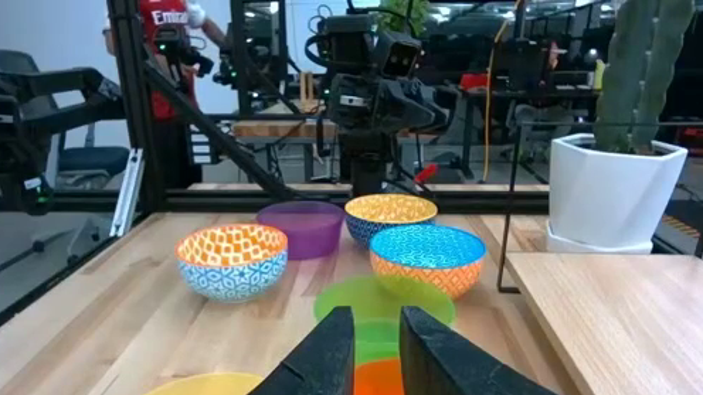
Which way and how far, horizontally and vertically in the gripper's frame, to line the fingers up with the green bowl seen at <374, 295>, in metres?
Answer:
Right: 0.021m, then down: 0.135m.
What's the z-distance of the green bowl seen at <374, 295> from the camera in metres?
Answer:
Around 0.445m.
